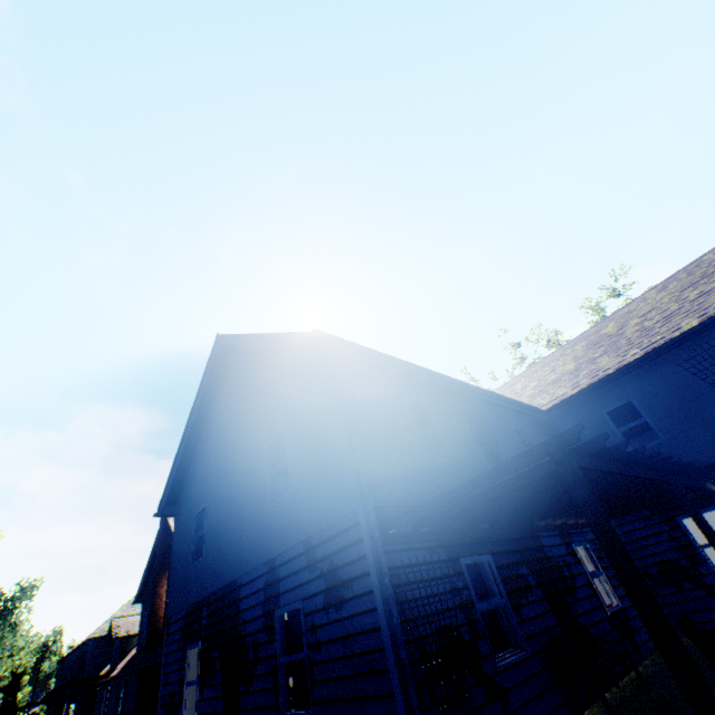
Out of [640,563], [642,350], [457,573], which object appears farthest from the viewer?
[642,350]

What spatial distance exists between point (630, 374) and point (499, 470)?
10386 mm

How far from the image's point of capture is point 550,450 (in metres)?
3.92

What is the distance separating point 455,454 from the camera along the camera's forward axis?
28.2 feet

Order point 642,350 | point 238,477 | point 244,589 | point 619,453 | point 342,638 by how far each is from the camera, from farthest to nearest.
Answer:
point 642,350
point 238,477
point 244,589
point 342,638
point 619,453

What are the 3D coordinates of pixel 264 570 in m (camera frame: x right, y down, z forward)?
(-2.02, 4.60, 7.73)

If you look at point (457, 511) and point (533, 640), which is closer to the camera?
point (457, 511)

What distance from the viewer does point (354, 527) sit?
592 centimetres

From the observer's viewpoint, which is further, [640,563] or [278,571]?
[640,563]

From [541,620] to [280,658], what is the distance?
16.5 ft

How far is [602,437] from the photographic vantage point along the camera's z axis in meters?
4.48

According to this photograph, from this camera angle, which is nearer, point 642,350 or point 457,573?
point 457,573

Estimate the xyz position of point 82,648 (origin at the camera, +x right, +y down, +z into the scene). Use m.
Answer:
(-29.06, 30.71, 37.72)

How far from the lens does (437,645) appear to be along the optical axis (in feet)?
17.3

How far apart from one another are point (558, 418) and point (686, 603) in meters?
5.89

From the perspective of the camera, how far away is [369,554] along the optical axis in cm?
551

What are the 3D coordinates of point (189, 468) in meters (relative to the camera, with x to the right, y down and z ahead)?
(-6.34, 4.19, 13.48)

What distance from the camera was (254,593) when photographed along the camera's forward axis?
7.80 metres

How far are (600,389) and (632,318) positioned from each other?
4659 mm

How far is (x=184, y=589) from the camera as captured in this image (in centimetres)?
1089

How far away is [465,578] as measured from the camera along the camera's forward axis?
640 centimetres

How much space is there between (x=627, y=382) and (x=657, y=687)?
27.3 feet

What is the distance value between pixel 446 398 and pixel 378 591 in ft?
18.8
